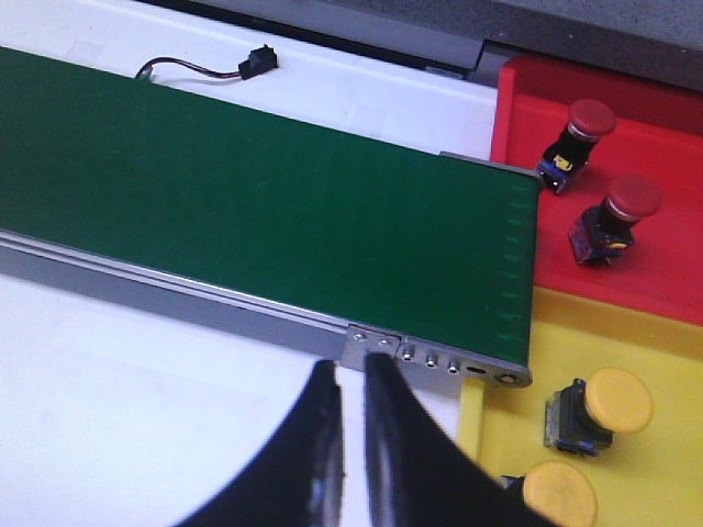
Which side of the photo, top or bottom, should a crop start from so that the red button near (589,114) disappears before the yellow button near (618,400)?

Top.

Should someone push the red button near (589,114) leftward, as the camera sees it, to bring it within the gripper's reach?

Yes.

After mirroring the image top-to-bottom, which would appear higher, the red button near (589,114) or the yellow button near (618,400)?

The yellow button.

